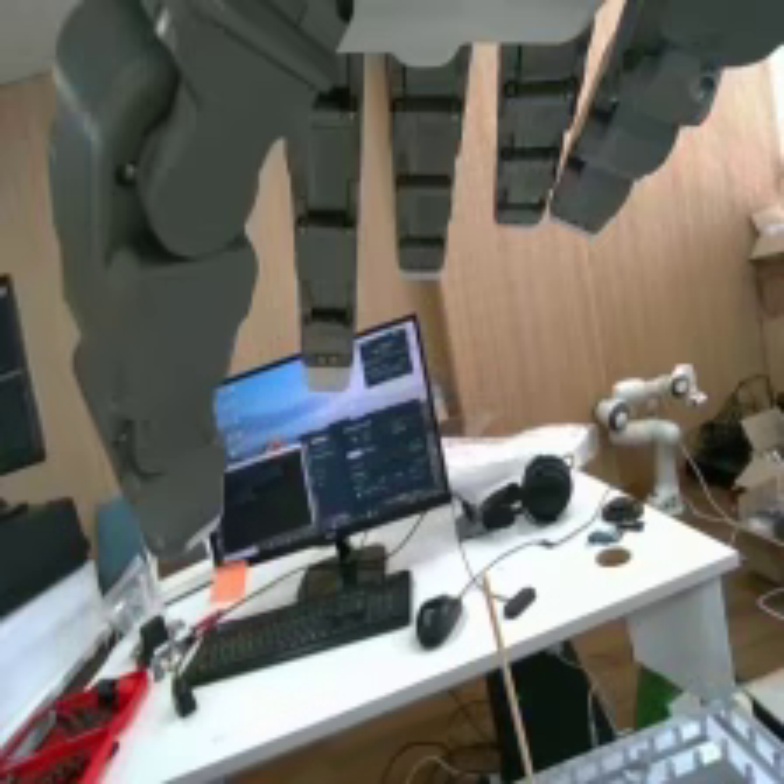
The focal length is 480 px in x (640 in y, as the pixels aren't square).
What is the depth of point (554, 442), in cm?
116.9
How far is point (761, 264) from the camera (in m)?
2.839
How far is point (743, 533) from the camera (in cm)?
200.9
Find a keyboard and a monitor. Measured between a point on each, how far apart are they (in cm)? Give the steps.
Keyboard: at (358, 614), depth: about 88.5 cm
Monitor: at (306, 467), depth: about 105.8 cm
Gap in the image plane: about 22.5 cm
Depth gap = 105.8 - 88.5 = 17.3 cm
Distance = sqrt(gap in the image plane^2 + depth gap^2) = sqrt(22.5^2 + 17.3^2) = 28.4 cm
